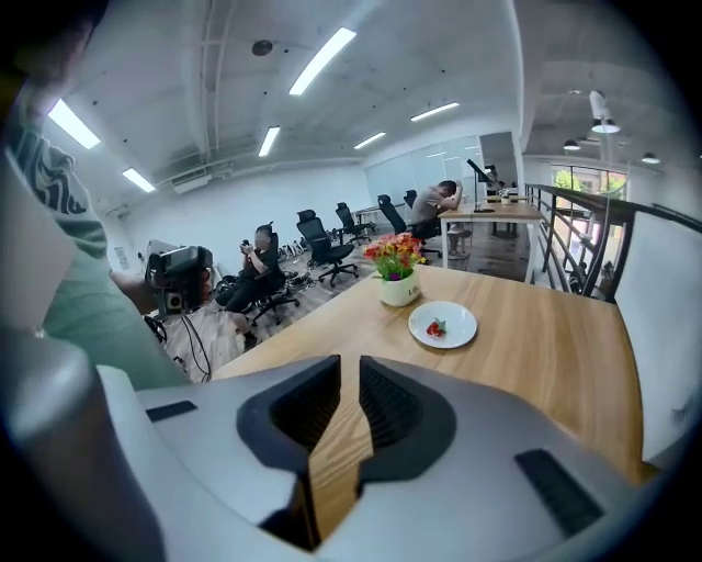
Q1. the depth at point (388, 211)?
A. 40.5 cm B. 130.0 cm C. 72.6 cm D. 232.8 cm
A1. D.

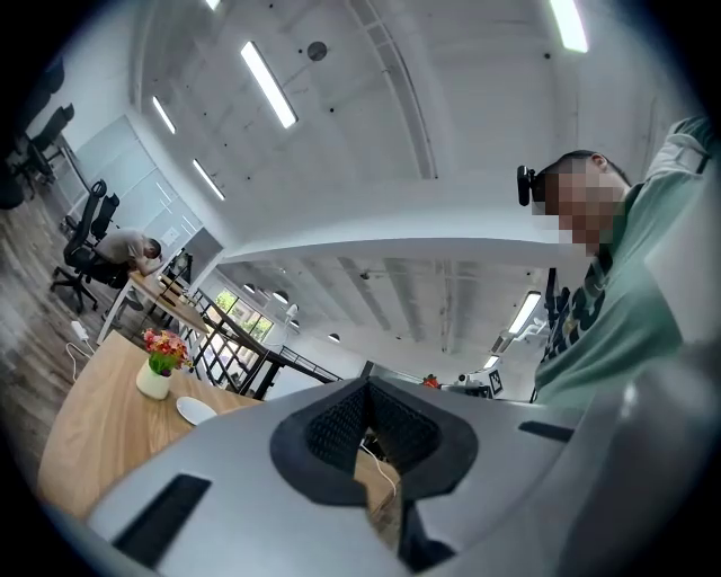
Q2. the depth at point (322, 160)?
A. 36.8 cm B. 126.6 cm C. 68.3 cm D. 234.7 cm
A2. D.

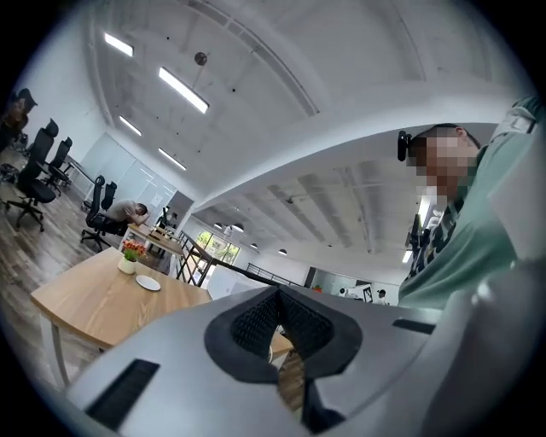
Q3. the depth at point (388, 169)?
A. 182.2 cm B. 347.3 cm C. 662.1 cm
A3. A.

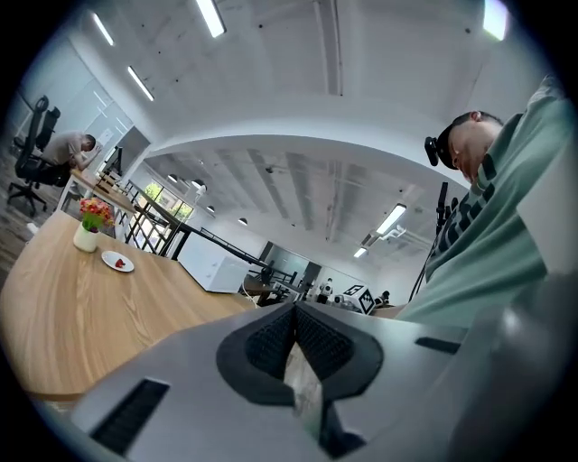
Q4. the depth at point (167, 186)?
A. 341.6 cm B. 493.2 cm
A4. B.

